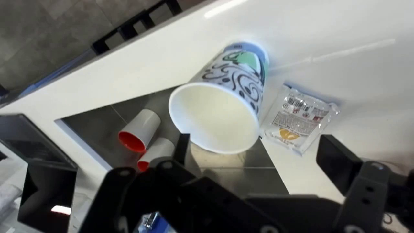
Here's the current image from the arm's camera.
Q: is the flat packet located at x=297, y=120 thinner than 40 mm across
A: nope
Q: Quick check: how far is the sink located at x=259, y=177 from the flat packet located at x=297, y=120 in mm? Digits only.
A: 440
